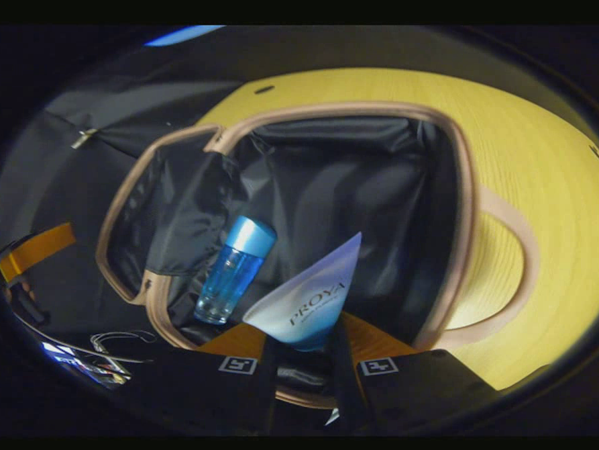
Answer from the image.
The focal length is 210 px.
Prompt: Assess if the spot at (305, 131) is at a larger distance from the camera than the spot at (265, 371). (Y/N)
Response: Y

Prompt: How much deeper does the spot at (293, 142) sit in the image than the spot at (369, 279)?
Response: The difference in camera distance, the spot at (293, 142) minus the spot at (369, 279), is 58 mm.

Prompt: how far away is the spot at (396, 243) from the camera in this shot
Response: The estimated depth of the spot at (396, 243) from the camera is 175 mm.

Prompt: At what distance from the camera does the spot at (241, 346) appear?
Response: Seen from the camera, the spot at (241, 346) lies at a depth of 86 mm.

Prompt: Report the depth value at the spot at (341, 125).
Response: The spot at (341, 125) is at a depth of 192 mm.

